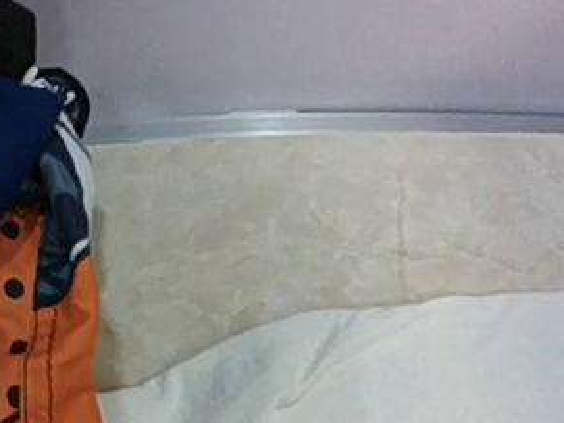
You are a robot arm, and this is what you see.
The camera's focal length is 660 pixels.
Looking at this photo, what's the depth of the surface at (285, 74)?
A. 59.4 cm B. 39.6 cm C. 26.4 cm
B. 39.6 cm
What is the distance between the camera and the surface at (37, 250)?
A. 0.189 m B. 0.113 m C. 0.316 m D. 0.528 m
A. 0.189 m
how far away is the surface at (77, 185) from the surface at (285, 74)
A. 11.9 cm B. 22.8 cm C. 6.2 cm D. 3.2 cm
B. 22.8 cm
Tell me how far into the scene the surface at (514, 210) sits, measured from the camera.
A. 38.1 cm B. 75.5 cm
A. 38.1 cm
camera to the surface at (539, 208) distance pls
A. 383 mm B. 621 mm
A. 383 mm
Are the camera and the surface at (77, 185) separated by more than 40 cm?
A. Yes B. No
B. No
